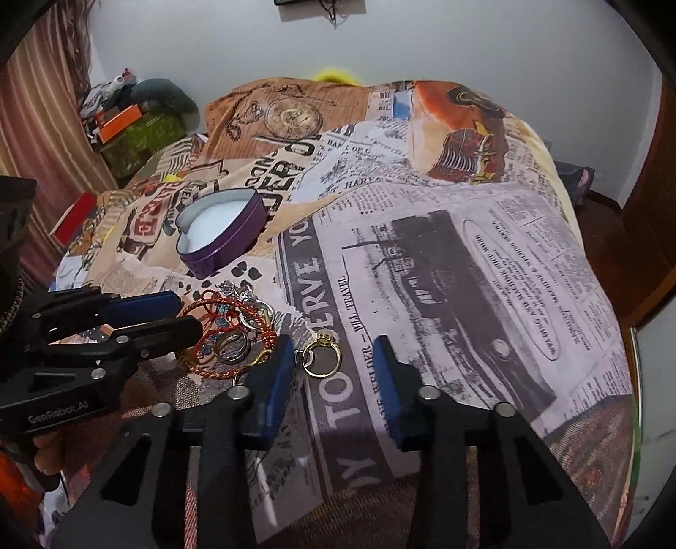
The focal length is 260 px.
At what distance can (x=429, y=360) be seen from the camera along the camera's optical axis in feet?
0.416

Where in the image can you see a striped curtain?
(38, 127)

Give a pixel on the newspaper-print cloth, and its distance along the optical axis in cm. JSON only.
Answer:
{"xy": [465, 254], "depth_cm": 17.7}

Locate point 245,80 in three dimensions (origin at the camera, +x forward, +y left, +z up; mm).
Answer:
(1079, 468, 1108)

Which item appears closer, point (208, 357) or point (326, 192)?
point (208, 357)

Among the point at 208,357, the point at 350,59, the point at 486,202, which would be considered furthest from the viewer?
the point at 350,59

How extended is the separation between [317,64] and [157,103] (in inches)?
37.44

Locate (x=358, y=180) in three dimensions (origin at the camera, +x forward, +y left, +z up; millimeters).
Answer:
(238, -28, 95)

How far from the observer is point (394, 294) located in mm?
156

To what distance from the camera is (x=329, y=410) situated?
0.107 meters

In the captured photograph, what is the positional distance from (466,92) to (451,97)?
0.171 ft

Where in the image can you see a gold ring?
(323, 353)

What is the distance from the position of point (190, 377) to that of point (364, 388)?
0.094 m

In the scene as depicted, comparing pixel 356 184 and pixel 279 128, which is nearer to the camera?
pixel 356 184

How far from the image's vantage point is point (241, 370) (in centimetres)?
12.5

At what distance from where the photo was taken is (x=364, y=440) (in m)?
0.096

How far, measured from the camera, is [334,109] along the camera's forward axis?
0.519 m

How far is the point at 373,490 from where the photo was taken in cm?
7.5

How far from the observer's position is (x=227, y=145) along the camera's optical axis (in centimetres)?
46.7

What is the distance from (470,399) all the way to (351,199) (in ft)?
0.551
